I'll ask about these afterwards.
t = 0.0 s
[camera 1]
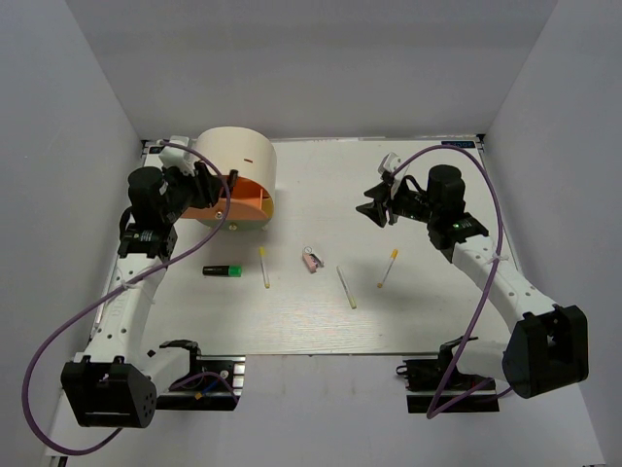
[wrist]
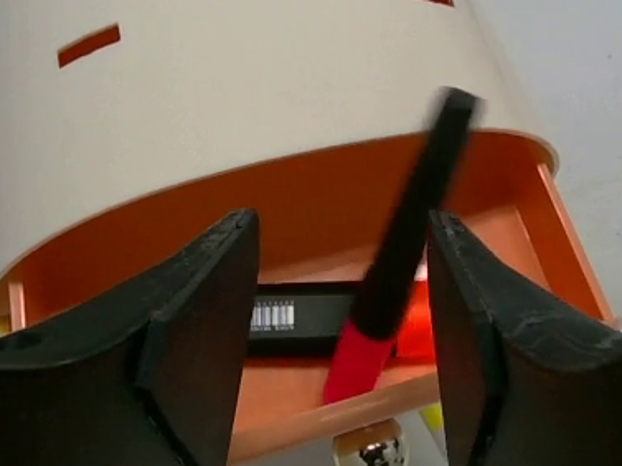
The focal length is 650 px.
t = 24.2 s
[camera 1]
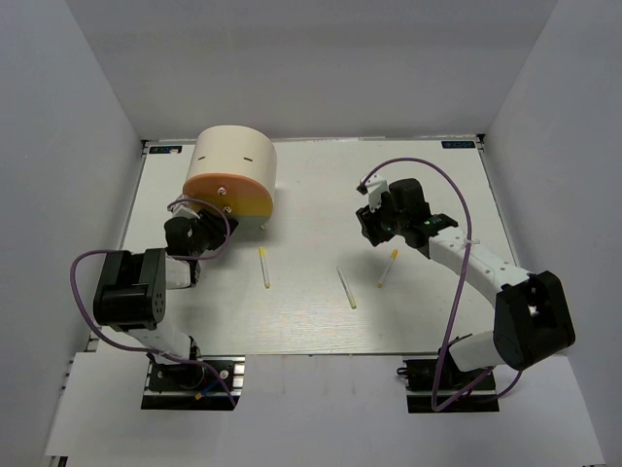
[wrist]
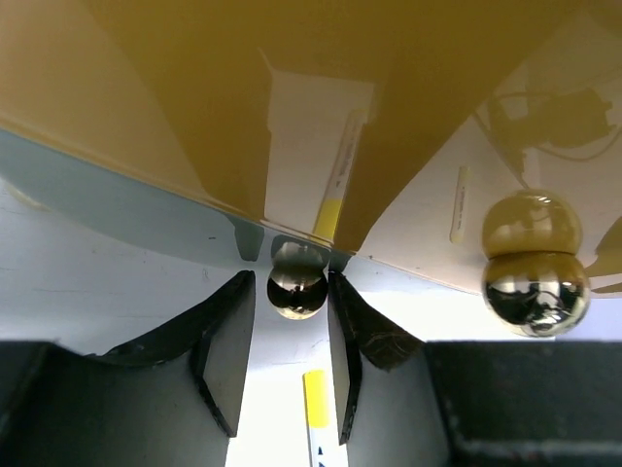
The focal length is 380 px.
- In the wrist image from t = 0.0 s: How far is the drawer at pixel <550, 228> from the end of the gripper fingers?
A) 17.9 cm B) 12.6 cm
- B
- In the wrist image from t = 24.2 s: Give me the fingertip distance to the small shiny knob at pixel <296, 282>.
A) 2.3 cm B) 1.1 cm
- B
